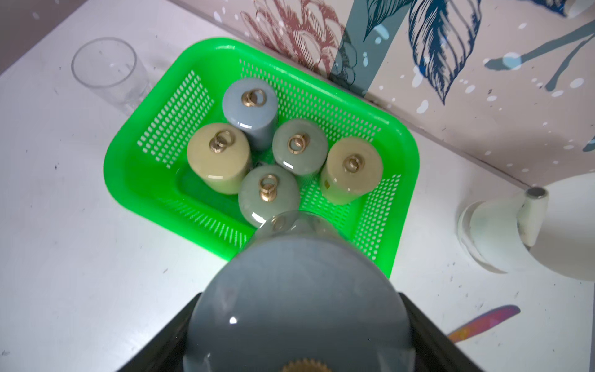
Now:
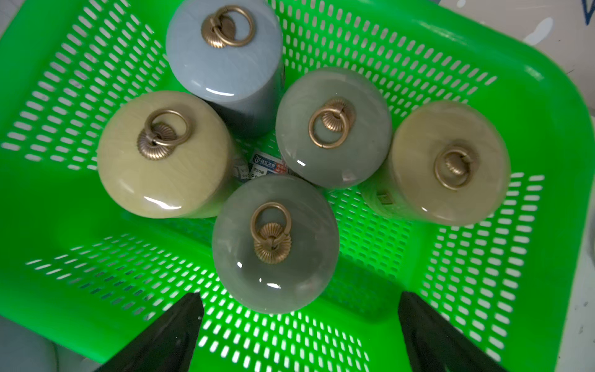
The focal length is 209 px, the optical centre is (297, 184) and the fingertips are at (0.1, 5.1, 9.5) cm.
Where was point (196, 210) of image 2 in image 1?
[230, 179]
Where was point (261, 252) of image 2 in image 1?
[263, 195]
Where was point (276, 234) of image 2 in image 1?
[270, 188]
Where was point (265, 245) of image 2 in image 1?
[265, 192]
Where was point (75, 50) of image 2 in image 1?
[174, 100]
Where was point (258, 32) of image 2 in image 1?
[267, 100]
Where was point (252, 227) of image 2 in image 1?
[259, 184]
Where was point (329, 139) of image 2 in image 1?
[297, 149]
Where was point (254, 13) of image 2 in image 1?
[266, 92]
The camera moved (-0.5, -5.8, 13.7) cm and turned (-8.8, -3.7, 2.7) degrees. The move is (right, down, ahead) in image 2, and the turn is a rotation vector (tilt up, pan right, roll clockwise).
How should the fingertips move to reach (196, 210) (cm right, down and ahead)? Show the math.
Same point in image 1: (230, 179)
Lens distortion: small
Corrected for the turn = (230, 179) rotated by (8.8, 3.7, -2.7) degrees = (243, 150)
Shift in y = 150 − 210 = -60 px
Pixels from centre = 150 − 184 = -34 px
Depth = (focal length × move down − pixels from centre × move ahead) / shift = (209 × (-5.8) − (-34) × 13.7) / (-60) = (-1212.2 − (-465.8)) / (-60) = -746.4 / (-60) = 12.4 cm
Right of the camera = (x − centre x) × depth / focal length = (196 − 297) × 12.4 / 209 = -6.0 cm
Down from the camera = (y − centre y) × depth / focal length = (210 − 184) × 12.4 / 209 = 1.5 cm
Offset = (right, down, depth) − fingertips = (-6.0, 1.5, 12.4) − (0.1, 5.1, 9.5) = (-6.1, -3.6, 2.9) cm
If I closed now, would that point be between the fingertips? no
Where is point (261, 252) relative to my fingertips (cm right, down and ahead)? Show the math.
Same point in image 1: (263, 195)
Lens distortion: small
Corrected for the turn = (263, 195) rotated by (8.8, 3.7, -2.7) degrees = (276, 164)
Shift in y = 164 − 252 = -88 px
Pixels from centre = 164 − 184 = -20 px
Depth = (focal length × move down − pixels from centre × move ahead) / shift = (209 × (-5.8) − (-20) × 13.7) / (-88) = (-1212.2 − (-274)) / (-88) = -938.2 / (-88) = 10.7 cm
Right of the camera ≈ -1.8 cm
Down from the camera ≈ 3.2 cm
Offset = (right, down, depth) − fingertips = (-1.8, 3.2, 10.7) − (0.1, 5.1, 9.5) = (-1.9, -1.9, 1.2) cm
If I closed now, would that point be between the fingertips? no
